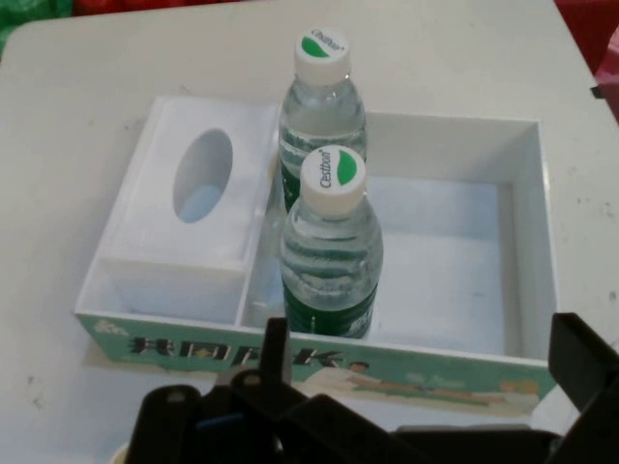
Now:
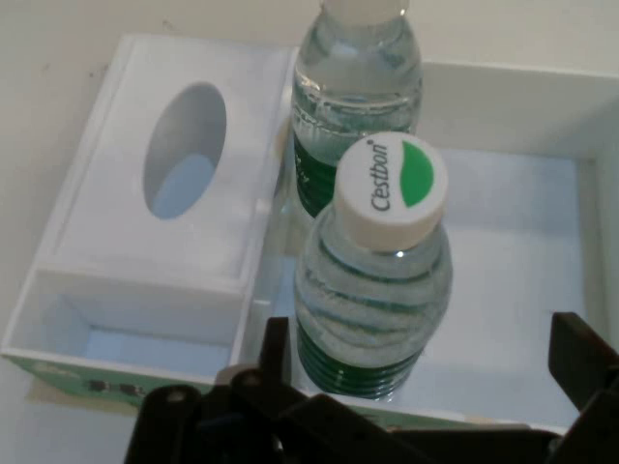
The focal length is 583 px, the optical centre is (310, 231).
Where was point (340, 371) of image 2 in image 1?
[313, 317]
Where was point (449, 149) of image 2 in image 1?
[402, 178]
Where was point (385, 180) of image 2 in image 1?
[328, 171]
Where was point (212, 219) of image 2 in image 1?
[223, 222]
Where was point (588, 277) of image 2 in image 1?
[505, 269]
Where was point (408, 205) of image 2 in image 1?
[341, 184]
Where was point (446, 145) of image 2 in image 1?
[399, 175]
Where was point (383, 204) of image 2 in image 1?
[327, 184]
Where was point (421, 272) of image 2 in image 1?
[357, 233]
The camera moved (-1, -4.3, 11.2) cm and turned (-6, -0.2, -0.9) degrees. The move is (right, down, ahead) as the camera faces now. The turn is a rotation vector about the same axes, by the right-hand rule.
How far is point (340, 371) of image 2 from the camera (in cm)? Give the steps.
Same point in image 1: (313, 317)
Lens distortion: small
Without the rotation = (313, 317) rotated by (6, 0.2, 0.9) degrees = (314, 255)
Disparity in y = 255 - 371 = -116 px
Pixels from centre = 255 - 231 = 24 px
Depth = (focal length × move down - pixels from centre × move ahead) / disparity = (583 × (-4.3) - 24 × 11.2) / (-116) = (-2506.9 - 268.8) / (-116) = -2775.7 / (-116) = 23.9 cm
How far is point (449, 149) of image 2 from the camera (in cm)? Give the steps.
Same point in image 1: (402, 178)
Lens distortion: small
Without the rotation = (402, 178) rotated by (6, 0.2, 0.9) degrees = (407, 117)
Disparity in x = 407 - 449 = -42 px
Pixels from centre = 407 - 310 = 97 px
Depth = (focal length × move right - pixels from centre × move ahead) / disparity = (583 × (-1) - 97 × 11.2) / (-42) = (-583 - 1086.4) / (-42) = -1669.4 / (-42) = 39.7 cm
